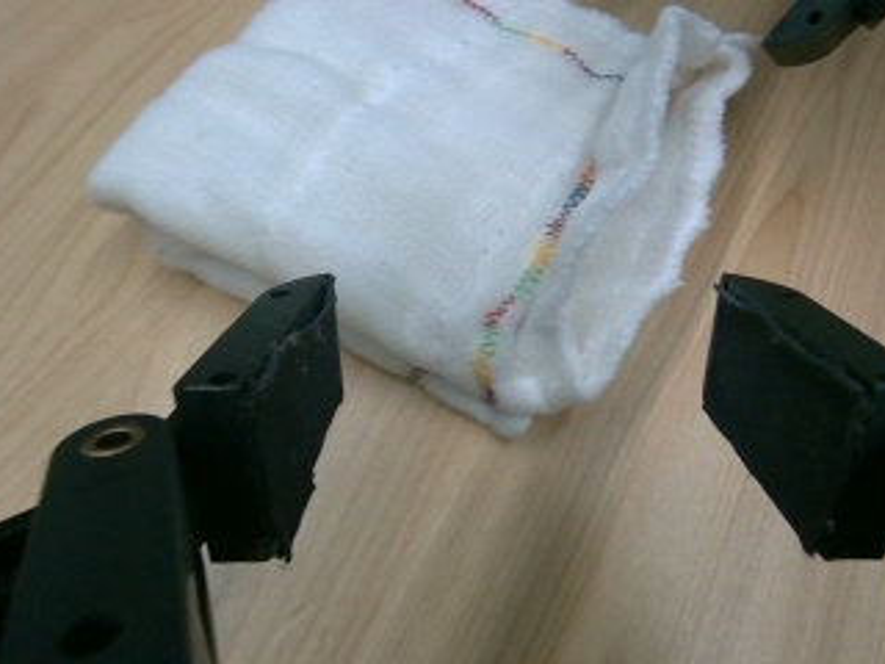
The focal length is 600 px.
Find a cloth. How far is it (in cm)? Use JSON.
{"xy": [449, 150], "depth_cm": 15.1}
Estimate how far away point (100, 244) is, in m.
0.17
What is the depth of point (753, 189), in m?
0.18
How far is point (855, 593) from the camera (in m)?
0.13
